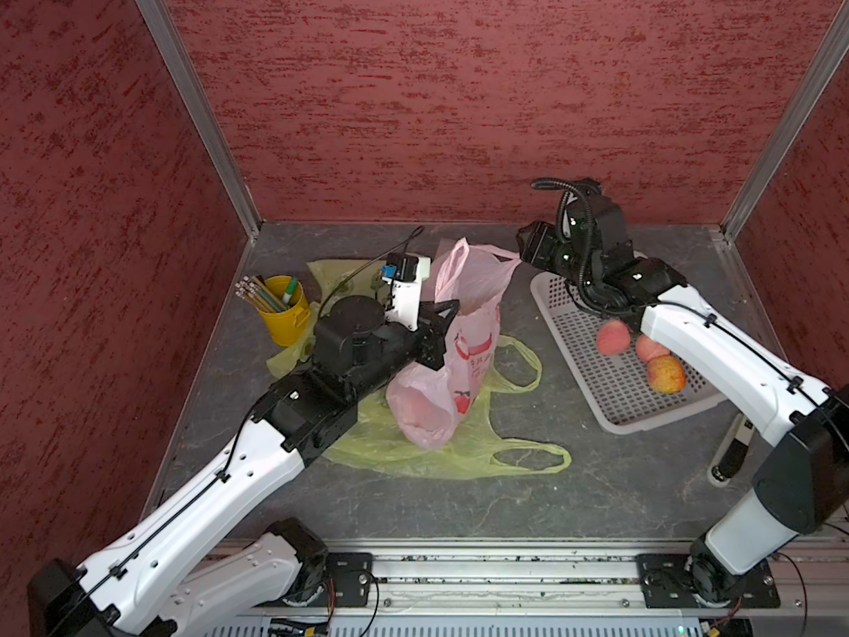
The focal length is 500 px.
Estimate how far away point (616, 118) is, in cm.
103.1
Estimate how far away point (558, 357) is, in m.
0.897
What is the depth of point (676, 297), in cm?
55.8
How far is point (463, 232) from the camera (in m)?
1.224
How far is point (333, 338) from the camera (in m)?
0.497
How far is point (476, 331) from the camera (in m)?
0.771
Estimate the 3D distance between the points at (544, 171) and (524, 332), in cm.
36.8
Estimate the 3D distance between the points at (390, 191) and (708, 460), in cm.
85.6
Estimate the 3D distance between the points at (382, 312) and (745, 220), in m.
1.046
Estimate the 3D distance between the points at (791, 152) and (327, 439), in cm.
107.4
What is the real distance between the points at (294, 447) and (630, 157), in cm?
91.4
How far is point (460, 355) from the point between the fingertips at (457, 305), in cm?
8.2
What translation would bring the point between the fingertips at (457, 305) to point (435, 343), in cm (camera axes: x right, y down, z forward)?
-2.5, 4.1, -9.7
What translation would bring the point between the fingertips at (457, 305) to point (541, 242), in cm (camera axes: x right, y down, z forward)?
11.9, -8.9, 1.1
